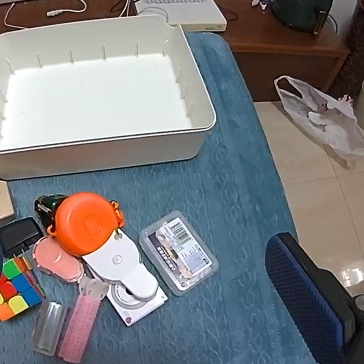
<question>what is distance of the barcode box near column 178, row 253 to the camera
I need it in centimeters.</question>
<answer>33.5 centimeters</answer>
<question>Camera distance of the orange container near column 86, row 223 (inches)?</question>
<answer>13.3 inches</answer>
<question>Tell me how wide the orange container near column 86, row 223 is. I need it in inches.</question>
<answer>2.9 inches</answer>
